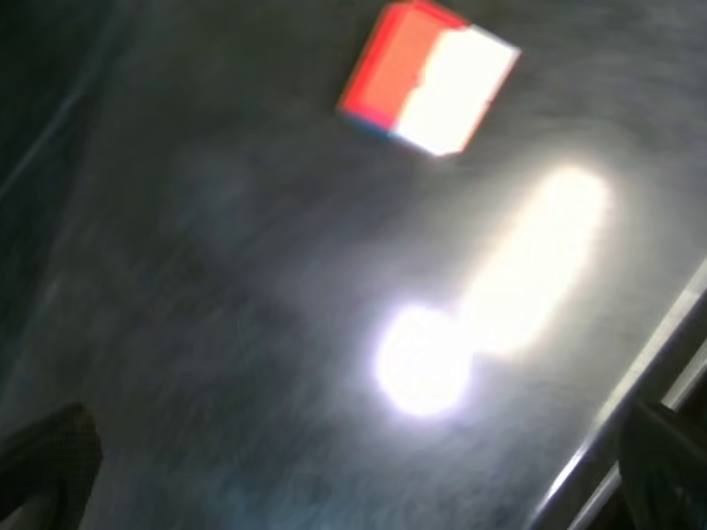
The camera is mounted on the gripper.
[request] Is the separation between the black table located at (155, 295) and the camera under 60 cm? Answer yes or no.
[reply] Yes.
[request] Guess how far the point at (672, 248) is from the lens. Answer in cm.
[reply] Roughly 26.1 cm from the viewpoint.
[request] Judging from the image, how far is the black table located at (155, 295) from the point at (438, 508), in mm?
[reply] roughly 216 mm
